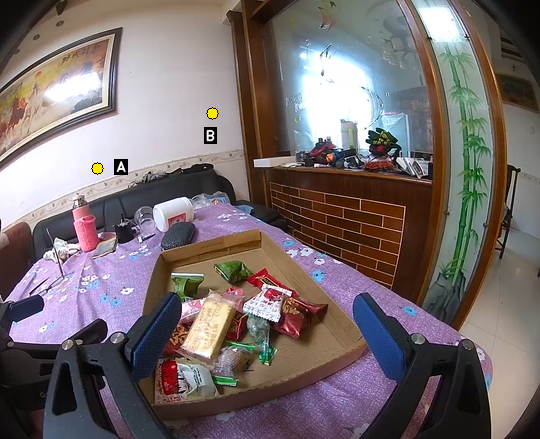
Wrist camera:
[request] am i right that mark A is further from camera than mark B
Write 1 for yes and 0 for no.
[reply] 0
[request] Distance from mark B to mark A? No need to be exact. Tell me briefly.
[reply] That's roughly 1.15m.
